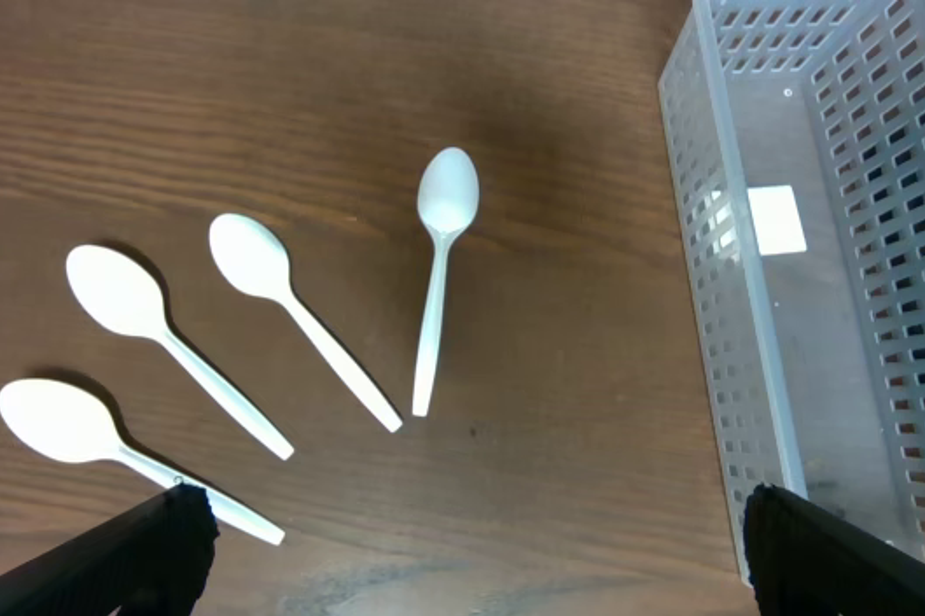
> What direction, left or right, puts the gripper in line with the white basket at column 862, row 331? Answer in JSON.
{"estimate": "right"}
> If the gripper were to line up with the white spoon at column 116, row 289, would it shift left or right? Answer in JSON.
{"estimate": "left"}
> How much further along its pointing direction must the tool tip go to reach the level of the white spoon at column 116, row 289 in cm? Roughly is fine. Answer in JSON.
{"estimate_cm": 23}
